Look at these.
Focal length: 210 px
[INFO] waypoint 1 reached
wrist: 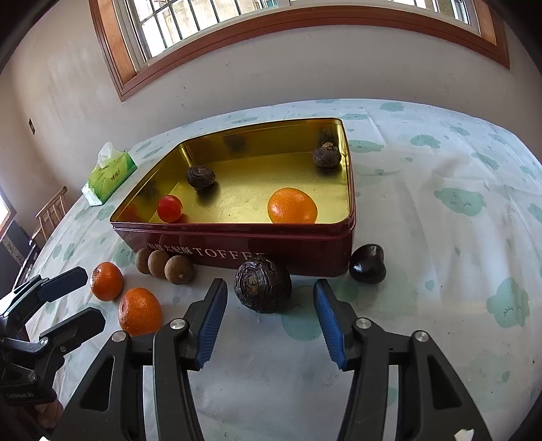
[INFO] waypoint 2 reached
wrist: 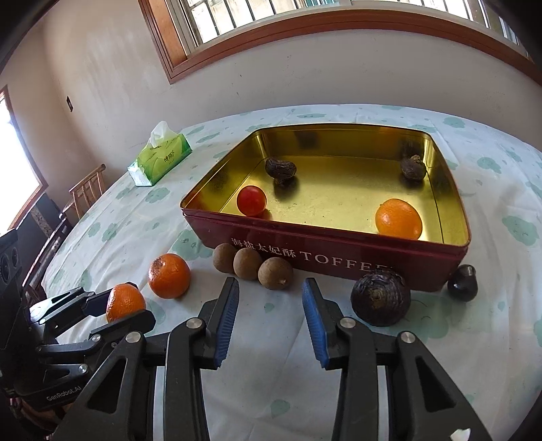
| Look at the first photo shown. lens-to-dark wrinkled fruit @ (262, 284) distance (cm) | 11.8 |
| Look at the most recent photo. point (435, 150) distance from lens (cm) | 15.5 |
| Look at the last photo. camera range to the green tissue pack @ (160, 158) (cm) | 37.8 |
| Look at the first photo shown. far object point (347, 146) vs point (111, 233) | point (111, 233) |
